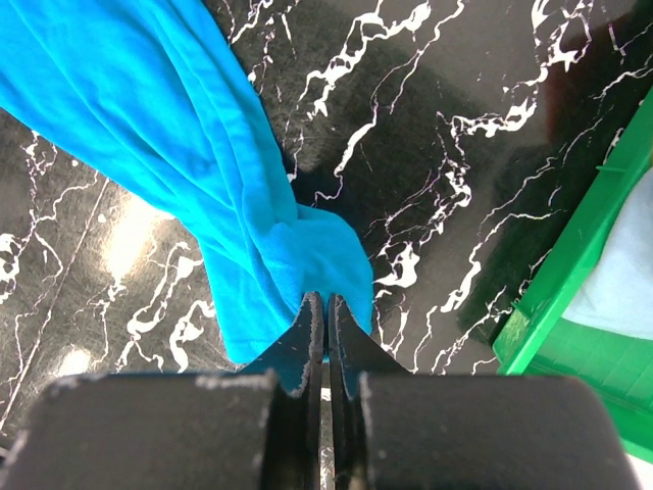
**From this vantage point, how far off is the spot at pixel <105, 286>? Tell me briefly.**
Depth: 35.3cm.

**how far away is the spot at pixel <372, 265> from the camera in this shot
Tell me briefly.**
The spot at pixel <372, 265> sits about 34.1cm away.

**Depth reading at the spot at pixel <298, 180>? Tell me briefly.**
Depth: 32.4cm.

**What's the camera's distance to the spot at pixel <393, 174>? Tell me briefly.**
Its depth is about 32.1cm.

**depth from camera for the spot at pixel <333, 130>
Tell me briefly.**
Roughly 31.4cm from the viewpoint.

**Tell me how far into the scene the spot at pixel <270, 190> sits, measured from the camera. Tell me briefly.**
Somewhere near 29.9cm.

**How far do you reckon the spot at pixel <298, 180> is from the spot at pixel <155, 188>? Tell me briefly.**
Somewhere around 11.4cm.

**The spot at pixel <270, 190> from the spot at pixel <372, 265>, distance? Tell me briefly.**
I'd say 10.8cm.

